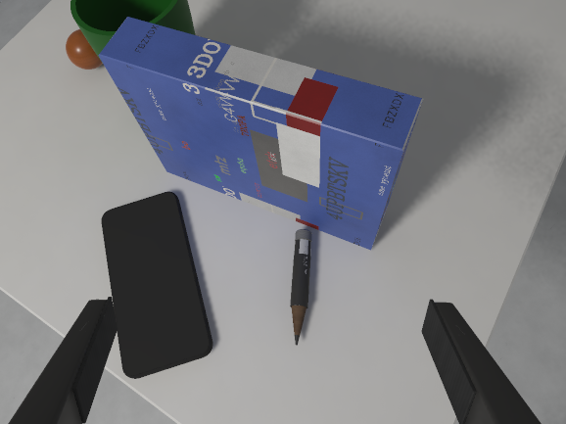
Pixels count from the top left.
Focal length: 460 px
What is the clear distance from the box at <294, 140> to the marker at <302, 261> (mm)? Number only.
7
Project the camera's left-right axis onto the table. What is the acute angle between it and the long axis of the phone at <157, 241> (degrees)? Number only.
72
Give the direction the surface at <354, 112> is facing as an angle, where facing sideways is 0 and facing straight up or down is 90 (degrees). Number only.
90
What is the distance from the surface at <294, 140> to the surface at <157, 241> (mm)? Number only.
180
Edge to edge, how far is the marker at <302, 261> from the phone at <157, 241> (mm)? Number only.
65
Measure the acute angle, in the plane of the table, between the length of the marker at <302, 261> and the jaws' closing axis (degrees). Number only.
84
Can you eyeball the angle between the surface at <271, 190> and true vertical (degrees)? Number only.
0
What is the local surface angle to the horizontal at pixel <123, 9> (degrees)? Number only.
86
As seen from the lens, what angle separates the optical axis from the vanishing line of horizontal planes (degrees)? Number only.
66
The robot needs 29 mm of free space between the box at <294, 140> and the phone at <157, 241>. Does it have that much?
no
